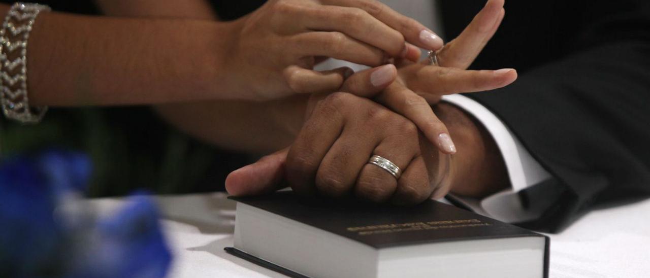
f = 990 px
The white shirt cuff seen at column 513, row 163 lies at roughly 66.4 cm from the camera.
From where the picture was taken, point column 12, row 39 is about 68.9 cm away.
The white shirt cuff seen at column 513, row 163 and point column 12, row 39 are 35.4 cm apart.
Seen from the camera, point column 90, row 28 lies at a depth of 70.5 cm.
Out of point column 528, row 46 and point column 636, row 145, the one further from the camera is point column 528, row 46.
